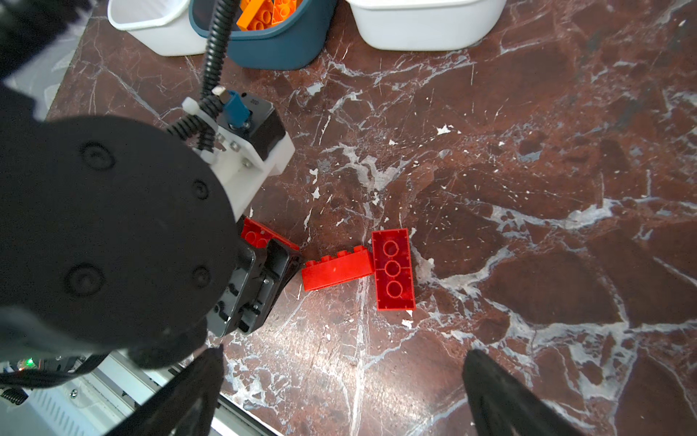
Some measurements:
Is the straight-line distance between the gripper's fingertips and the red lego seen at column 390, row 247 at most 20 centimeters? Return a boolean.
Answer:
True
To get to the red lego seen at column 390, row 247, does the white tub seen at column 398, row 24 need to travel up or down in the frame?
Answer:
Down.
In the camera view, which horizontal direction from the gripper is the white tub seen at column 398, row 24 in?
Answer:
Right.
